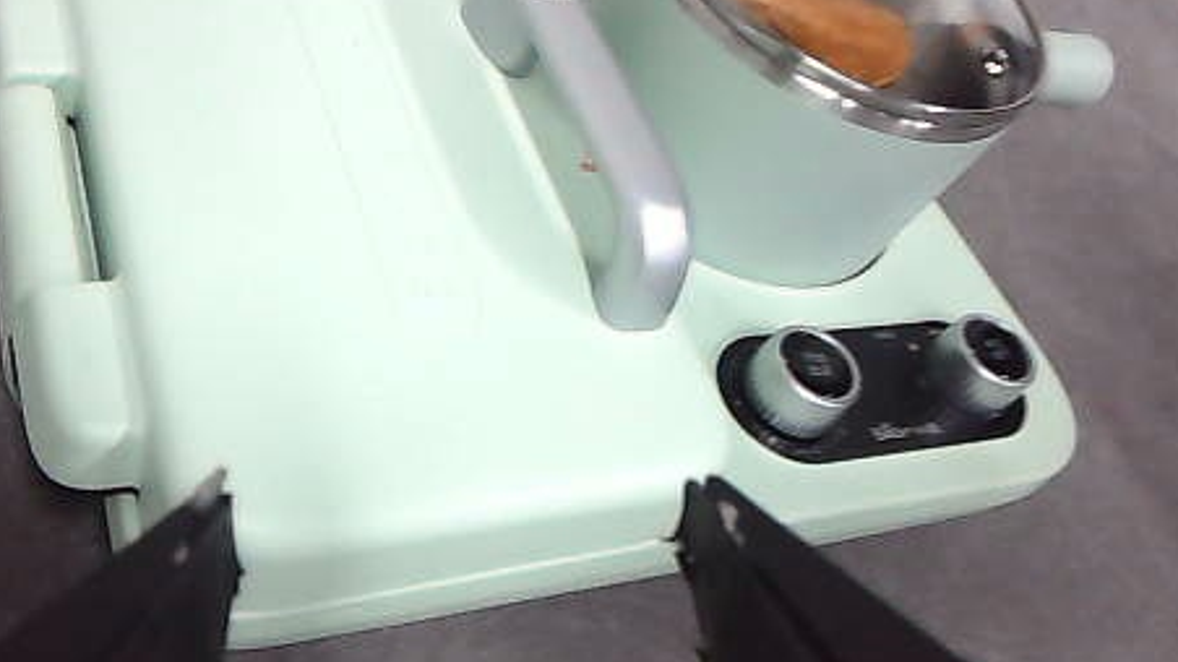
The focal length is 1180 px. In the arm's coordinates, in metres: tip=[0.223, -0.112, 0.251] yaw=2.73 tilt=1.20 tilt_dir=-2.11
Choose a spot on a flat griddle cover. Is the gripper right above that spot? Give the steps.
Flat griddle cover: pixel (319, 209)
Where the gripper would land: below the image
Gap right in the image ≈ -0.004 m
Gap up in the image ≈ 0.185 m
Image right, in the arm's axes = (cos(yaw), sin(yaw)) = (cos(2.73), sin(2.73)) = (-0.916, 0.400)
Image up, in the arm's axes = (-sin(yaw), cos(yaw)) = (-0.400, -0.916)
Move = gap right × image right + gap up × image up = -0.004 × (-0.916, 0.400) + 0.185 × (-0.400, -0.916) = (-0.070, -0.171) m
New position = tip + move = (0.223, -0.112) + (-0.070, -0.171) = (0.153, -0.283) m
Distance to move = √((-0.070)² + (-0.171)²) = 0.185 m
Lined up (within 0.02 m)? 0.185 ≥ 0.02, so no
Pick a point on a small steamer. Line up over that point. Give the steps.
Small steamer: pixel (759, 144)
Where the gripper would land: below the image
Gap right in the image ≈ 0.134 m
Gap up in the image ≈ 0.236 m
Image right, in the arm's axes = (cos(yaw), sin(yaw)) = (cos(2.73), sin(2.73)) = (-0.916, 0.400)
Image up, in the arm's axes = (-sin(yaw), cos(yaw)) = (-0.400, -0.916)
Move = gap right × image right + gap up × image up = 0.134 × (-0.916, 0.400) + 0.236 × (-0.400, -0.916) = (-0.217, -0.163) m
New position = tip + move = (0.223, -0.112) + (-0.217, -0.163) = (0.006, -0.275) m
Distance to move = √((-0.217)² + (-0.163)²) = 0.271 m
Already lined up (within 0.02 m)? 0.271 ≥ 0.02, so no
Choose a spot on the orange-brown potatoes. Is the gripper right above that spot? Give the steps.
Orange-brown potatoes: pixel (798, 1)
Where the gripper would land: below the image
Gap right in the image ≈ 0.144 m
Gap up in the image ≈ 0.287 m
Image right, in the arm's axes = (cos(yaw), sin(yaw)) = (cos(2.73), sin(2.73)) = (-0.916, 0.400)
Image up, in the arm's axes = (-sin(yaw), cos(yaw)) = (-0.400, -0.916)
Move = gap right × image right + gap up × image up = 0.144 × (-0.916, 0.400) + 0.287 × (-0.400, -0.916) = (-0.247, -0.205) m
New position = tip + move = (0.223, -0.112) + (-0.247, -0.205) = (-0.024, -0.317) m
Distance to move = √((-0.247)² + (-0.205)²) = 0.321 m
Lined up (within 0.02 m)? 0.321 ≥ 0.02, so no
